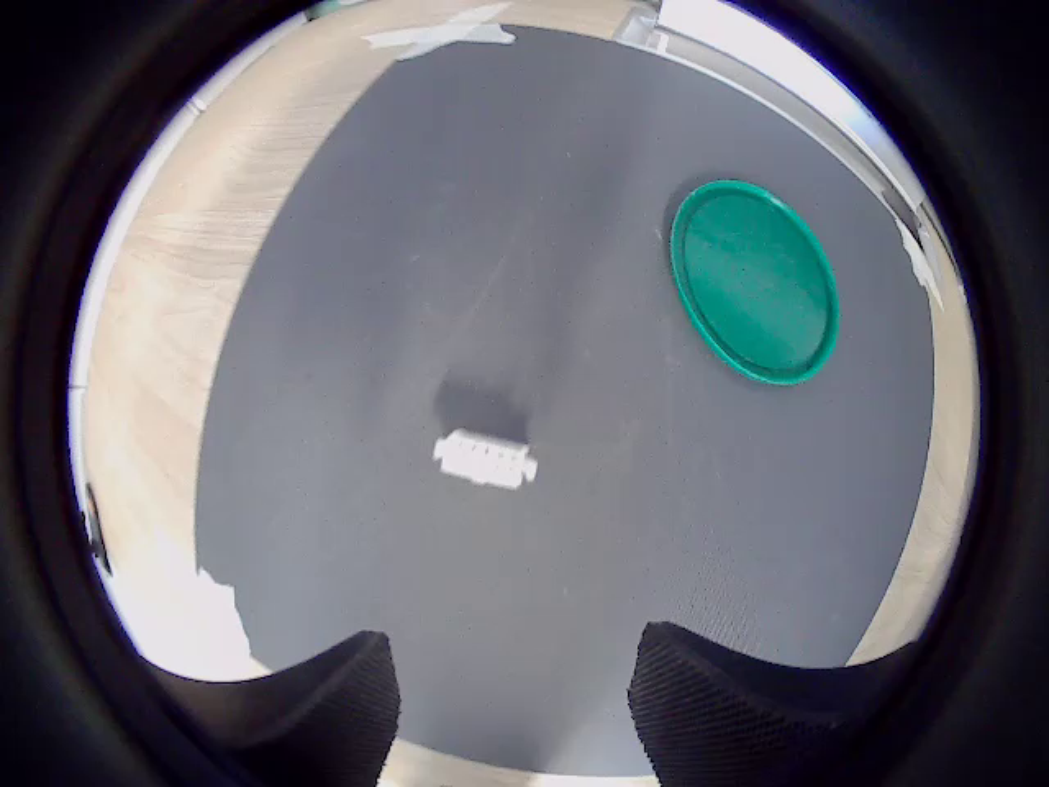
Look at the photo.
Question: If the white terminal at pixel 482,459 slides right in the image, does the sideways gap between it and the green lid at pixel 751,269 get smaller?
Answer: Yes.

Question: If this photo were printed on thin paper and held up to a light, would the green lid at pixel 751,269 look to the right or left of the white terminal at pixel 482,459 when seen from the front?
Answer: Right.

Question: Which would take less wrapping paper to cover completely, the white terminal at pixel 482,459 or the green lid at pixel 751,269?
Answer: The white terminal.

